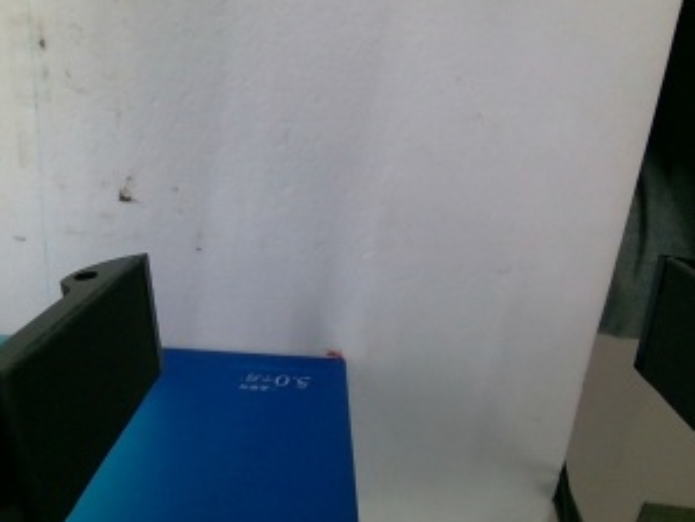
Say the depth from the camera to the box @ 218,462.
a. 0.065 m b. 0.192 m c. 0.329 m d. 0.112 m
b. 0.192 m
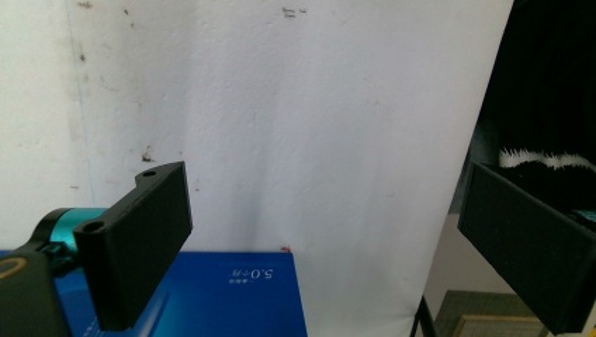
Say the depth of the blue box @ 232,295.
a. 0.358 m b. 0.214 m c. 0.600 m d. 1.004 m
b. 0.214 m
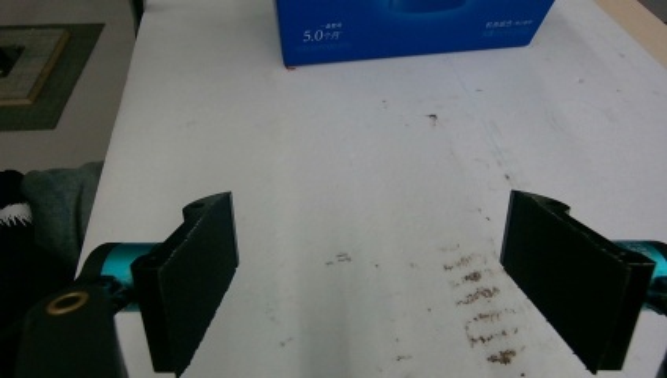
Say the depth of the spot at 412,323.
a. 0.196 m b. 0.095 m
a. 0.196 m
